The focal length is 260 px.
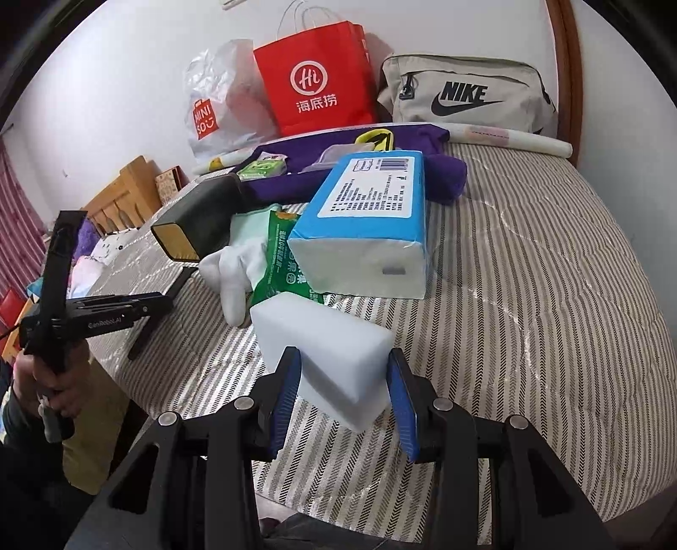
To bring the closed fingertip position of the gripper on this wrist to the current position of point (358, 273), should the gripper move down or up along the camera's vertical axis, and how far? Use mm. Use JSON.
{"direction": "up", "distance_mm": 47}

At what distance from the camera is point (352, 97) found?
44.0 centimetres

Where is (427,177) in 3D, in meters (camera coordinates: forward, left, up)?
(0.251, -0.090, 0.118)

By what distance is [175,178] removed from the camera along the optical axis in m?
0.80

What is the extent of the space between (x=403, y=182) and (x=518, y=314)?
0.439ft

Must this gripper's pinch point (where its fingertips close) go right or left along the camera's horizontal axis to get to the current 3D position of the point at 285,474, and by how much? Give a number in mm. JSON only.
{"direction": "left", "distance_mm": 36}

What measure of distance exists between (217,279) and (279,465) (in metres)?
0.17

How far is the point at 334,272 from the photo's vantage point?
18.1 centimetres

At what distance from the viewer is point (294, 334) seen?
121 mm

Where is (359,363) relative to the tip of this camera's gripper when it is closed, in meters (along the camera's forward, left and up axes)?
(-0.028, -0.005, 0.006)

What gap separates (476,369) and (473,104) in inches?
18.24

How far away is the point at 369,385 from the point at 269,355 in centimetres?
6.3

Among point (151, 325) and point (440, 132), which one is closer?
point (151, 325)

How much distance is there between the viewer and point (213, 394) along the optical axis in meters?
0.17

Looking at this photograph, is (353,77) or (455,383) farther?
(353,77)

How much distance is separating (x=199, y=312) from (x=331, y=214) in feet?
0.53

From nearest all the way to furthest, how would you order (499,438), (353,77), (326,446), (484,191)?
(499,438) < (326,446) < (484,191) < (353,77)

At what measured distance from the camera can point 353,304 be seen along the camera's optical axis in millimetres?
194

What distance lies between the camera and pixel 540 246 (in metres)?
0.20

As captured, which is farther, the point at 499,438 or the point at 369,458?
the point at 369,458

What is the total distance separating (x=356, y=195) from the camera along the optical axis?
0.19 m

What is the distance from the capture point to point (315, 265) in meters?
0.18

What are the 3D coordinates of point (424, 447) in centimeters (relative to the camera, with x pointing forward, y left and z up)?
(6.1, -2.2, -4.5)

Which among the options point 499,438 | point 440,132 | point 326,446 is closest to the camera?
point 499,438

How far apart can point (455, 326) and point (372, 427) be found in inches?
3.39

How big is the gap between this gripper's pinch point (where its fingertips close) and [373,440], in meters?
0.05

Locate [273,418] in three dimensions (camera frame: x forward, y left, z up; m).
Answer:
(0.070, 0.021, -0.040)
